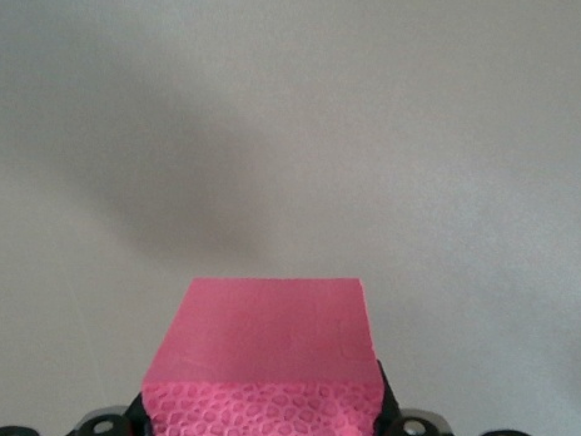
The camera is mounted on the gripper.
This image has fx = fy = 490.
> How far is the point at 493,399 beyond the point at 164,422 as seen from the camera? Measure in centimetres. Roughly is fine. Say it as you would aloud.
nineteen centimetres
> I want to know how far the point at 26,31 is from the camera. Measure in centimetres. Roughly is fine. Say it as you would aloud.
twenty-six centimetres
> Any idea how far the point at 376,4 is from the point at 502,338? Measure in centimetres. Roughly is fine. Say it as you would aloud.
twenty-one centimetres
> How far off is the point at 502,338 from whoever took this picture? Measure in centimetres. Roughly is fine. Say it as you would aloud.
thirty centimetres
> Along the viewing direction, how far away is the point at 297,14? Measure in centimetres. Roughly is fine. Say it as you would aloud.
twenty-five centimetres
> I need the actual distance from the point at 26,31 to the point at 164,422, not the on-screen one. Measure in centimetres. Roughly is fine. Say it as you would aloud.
twenty-three centimetres
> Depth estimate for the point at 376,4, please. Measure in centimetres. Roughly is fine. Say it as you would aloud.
twenty-five centimetres
